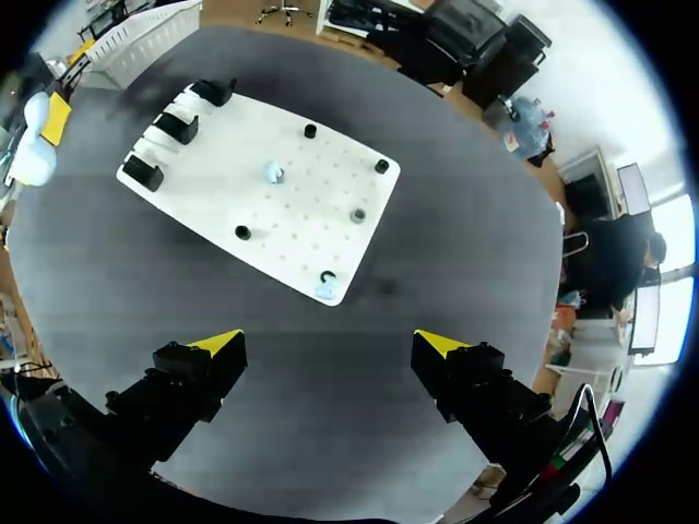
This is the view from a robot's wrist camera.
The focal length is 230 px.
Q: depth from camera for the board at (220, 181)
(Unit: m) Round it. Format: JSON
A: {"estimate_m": 0.19}
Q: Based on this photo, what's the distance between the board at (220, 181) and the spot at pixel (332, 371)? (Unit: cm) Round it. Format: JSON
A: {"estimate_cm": 20}
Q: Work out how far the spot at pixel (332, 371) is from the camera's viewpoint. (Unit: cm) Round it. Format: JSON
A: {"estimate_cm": 19}
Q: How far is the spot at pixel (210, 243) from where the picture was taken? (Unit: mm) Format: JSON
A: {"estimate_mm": 187}
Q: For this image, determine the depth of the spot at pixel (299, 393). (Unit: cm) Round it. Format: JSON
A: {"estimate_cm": 18}
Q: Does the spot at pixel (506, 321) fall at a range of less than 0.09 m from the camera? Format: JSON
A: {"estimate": false}
